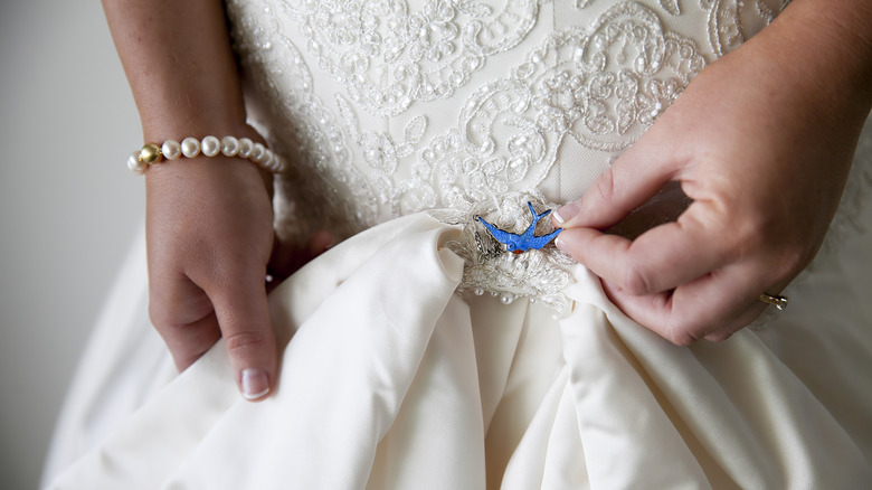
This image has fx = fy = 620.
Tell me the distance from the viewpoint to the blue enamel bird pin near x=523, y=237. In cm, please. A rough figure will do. around 25 centimetres
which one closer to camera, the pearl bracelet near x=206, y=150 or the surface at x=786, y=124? the surface at x=786, y=124
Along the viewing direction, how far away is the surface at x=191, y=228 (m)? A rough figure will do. around 0.27 metres
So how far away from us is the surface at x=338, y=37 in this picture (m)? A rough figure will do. around 0.26 metres
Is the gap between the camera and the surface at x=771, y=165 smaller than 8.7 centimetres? no
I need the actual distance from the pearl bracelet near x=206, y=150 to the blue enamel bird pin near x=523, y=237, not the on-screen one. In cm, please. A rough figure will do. around 15 centimetres
